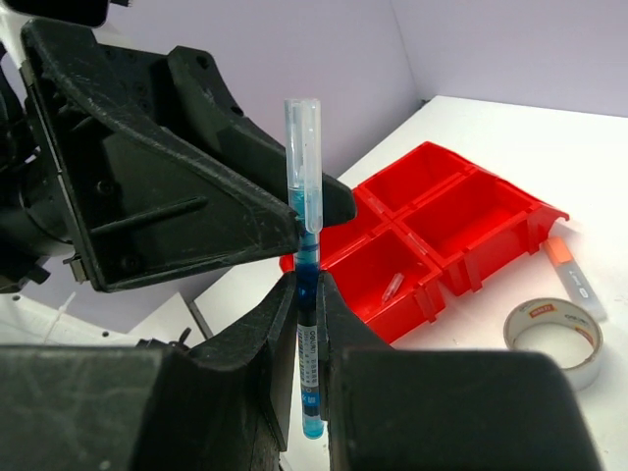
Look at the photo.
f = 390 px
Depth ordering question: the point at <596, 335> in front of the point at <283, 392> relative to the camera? no
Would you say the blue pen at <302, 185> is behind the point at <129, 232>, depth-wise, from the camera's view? no
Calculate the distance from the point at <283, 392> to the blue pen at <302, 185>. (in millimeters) 71 mm
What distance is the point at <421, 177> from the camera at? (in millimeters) 653 mm
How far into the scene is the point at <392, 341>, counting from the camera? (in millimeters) 490 mm
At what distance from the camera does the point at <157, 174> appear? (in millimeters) 136 mm
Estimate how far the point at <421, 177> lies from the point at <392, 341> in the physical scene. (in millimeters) 295 mm
